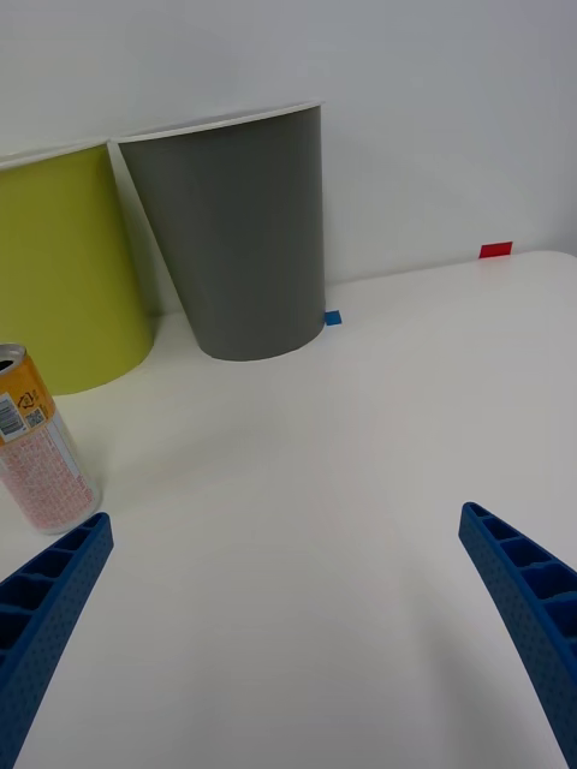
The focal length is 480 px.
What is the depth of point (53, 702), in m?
0.24
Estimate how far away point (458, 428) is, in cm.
37.2
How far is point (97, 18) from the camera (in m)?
0.48
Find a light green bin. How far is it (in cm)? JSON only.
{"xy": [61, 270], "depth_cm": 44.7}
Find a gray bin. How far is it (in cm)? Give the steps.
Location: (235, 234)
Opposite edges: (216, 120), (255, 359)
Size in the image = √((255 - 216)² + (359 - 120)²) = 242 px
Physical size ≈ 23.1 cm
Depth = focal length · physical size / size in the image = 480 · 23.1 / 242 = 45.8 cm
